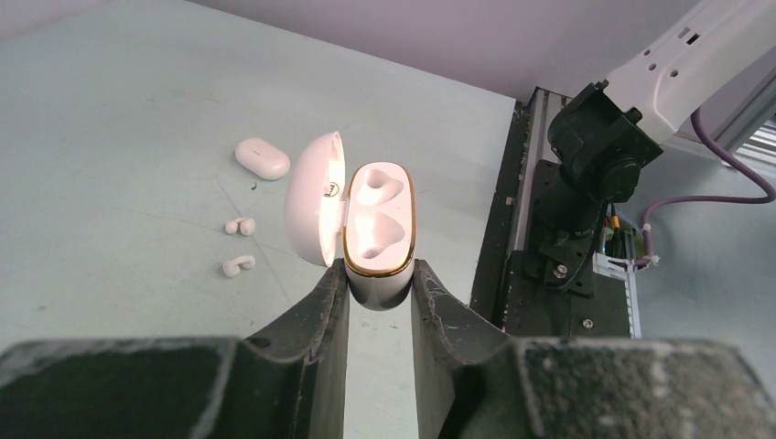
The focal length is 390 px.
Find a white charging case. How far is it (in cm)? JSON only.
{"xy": [370, 215], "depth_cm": 12.8}
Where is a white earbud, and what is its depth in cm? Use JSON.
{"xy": [246, 261], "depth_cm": 34.7}
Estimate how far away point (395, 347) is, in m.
0.33
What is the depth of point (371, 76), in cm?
62.0
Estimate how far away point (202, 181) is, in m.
0.42
